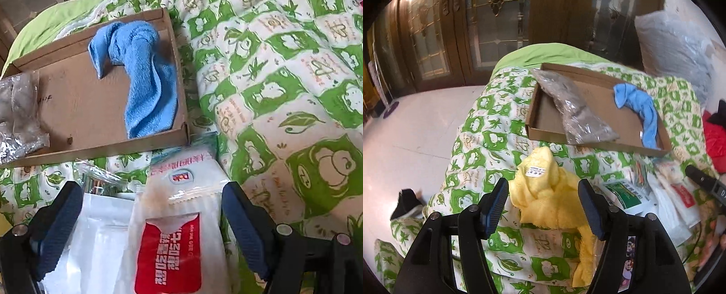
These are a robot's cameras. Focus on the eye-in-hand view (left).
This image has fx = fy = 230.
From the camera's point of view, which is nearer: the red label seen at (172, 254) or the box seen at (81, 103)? In the comparison between the red label seen at (172, 254) and the box seen at (81, 103), the closer to the camera is the red label.
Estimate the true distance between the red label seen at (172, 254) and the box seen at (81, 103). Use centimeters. Taking depth into account, the red label seen at (172, 254) and the box seen at (81, 103) are 21.8 cm apart.
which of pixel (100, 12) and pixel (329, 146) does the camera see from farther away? Of the two, pixel (100, 12) and pixel (329, 146), the farther is pixel (100, 12).
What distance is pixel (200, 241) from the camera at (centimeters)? Seen from the camera, pixel (200, 241) lies at a depth of 12.7 cm.
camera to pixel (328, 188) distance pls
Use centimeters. Pixel (328, 188) sits 9.3 cm from the camera.
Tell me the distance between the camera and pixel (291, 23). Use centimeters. The depth at pixel (291, 23) is 17.8 cm.
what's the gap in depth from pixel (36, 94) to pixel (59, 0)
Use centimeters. Subtracting the depth of pixel (36, 94) from that of pixel (59, 0) gives 53.6 cm.
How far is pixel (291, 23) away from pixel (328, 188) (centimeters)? The Euclidean distance from pixel (291, 23) to pixel (328, 188) measures 16.7 cm.
